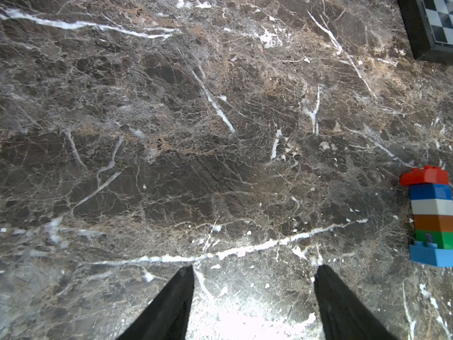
The blue brick at (424, 191) lies ahead of the gripper tips, along the gripper axis, by sixteen centimetres.
I need to move sideways to line up with the blue brick at (424, 191), and the move is twenty-four centimetres right.
From the end effector fingertips to the lego column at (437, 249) it is twenty-seven centimetres.
